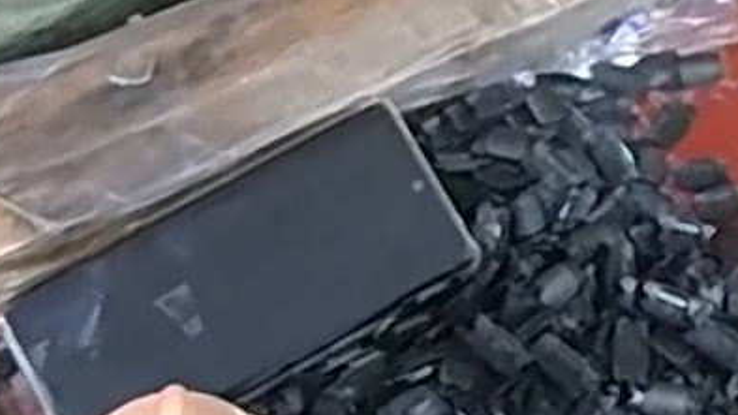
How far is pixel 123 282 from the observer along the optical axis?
435 millimetres

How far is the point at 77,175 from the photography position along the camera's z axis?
452mm

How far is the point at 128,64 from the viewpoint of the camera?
471 mm

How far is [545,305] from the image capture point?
43.8 cm

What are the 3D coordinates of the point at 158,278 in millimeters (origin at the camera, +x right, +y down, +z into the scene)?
(-76, 26, 436)

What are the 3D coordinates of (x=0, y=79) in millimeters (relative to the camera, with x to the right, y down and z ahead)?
(-142, -49, 475)

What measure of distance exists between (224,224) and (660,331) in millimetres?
165

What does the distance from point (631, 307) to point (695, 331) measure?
0.025 metres

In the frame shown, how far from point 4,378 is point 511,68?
0.232 m

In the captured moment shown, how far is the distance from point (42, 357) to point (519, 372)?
6.70 inches

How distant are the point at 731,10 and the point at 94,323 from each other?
0.301 meters

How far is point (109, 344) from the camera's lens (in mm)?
431

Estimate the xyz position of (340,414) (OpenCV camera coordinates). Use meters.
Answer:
(-0.010, 0.074, 0.425)

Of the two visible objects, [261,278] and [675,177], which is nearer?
[261,278]

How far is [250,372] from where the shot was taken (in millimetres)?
436

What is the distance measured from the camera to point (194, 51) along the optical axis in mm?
472

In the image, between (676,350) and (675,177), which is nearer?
(676,350)

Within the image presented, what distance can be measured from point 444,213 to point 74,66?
156 millimetres

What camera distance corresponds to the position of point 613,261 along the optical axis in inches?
17.15

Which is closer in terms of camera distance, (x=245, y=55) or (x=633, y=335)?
(x=633, y=335)

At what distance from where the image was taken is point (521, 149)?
1.561 feet
